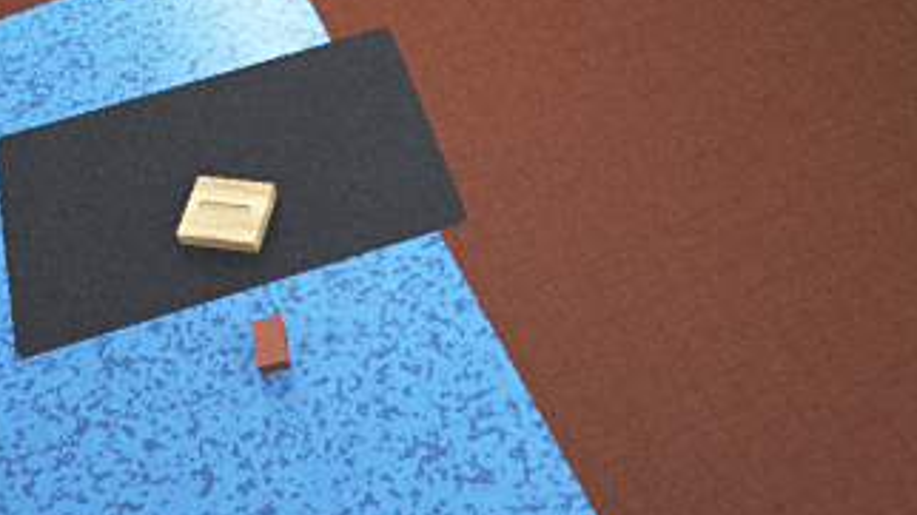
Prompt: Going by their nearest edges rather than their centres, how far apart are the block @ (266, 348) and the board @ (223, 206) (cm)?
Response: 7.7 centimetres.

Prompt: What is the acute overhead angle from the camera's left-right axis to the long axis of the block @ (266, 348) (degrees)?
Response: 77°.

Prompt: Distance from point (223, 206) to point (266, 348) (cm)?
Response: 15.8 centimetres.

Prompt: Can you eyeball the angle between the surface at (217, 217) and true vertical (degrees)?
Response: 85°.

